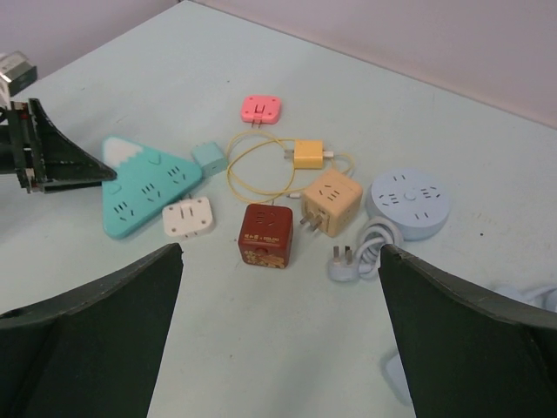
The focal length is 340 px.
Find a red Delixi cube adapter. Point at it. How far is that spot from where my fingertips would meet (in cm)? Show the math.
Where the fingertips would meet: pixel (279, 250), depth ≈ 14.9 cm
Red Delixi cube adapter: pixel (265, 232), depth ≈ 38.6 cm
Ahead = object depth - fingertip depth = 38.6 - 14.9 = 23.7 cm
Right of the fingertips ≈ -1.7 cm
Down from the fingertips ≈ 0.7 cm
Distance = √(ahead² + right² + down²) = √(23.7² + (-1.7)² + 0.7²) = 23.8 cm
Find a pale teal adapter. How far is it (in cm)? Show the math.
Pixel: (153, 178)
Opposite edges: (102, 187), (191, 189)
Size in the image = √((191 - 102)² + (189 - 187)²) = 89 px
Real size ≈ 11.5 cm
Depth = focal length × real size / size in the image = 340 × 11.5 / 89 = 43.9 cm
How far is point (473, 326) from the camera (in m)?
0.07
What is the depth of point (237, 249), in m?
0.44
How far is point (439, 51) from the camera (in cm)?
58.3
